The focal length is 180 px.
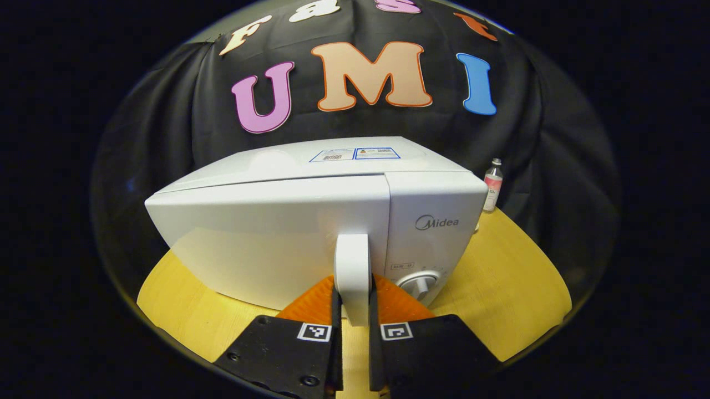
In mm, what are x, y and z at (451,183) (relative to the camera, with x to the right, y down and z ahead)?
(60, -14, 97)

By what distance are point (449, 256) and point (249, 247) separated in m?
0.164

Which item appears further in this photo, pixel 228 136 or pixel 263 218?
pixel 228 136

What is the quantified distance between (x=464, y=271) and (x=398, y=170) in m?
0.290

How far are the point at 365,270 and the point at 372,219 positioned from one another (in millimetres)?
34

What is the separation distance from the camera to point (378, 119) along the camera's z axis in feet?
1.504

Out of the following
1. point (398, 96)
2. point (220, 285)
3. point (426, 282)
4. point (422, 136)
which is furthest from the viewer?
point (422, 136)

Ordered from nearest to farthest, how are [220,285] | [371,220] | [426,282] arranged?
[371,220], [426,282], [220,285]

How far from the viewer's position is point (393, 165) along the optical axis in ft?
0.414

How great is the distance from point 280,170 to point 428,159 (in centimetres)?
12.4

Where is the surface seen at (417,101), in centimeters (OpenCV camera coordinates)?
(18.6, -33.9, 41.0)

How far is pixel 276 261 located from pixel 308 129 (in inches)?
18.99

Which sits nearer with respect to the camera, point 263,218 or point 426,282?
point 263,218

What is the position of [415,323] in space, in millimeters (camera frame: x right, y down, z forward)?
(29, 66, 63)

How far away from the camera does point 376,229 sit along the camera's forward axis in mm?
109

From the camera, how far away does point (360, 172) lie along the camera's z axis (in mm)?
115

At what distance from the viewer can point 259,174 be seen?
13.0 cm

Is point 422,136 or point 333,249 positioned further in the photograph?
point 422,136

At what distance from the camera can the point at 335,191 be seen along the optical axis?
0.325 feet

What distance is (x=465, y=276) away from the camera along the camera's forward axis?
0.837 ft

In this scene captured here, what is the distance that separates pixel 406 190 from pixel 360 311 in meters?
0.109

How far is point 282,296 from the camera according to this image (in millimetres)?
165

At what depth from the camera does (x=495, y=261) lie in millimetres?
267
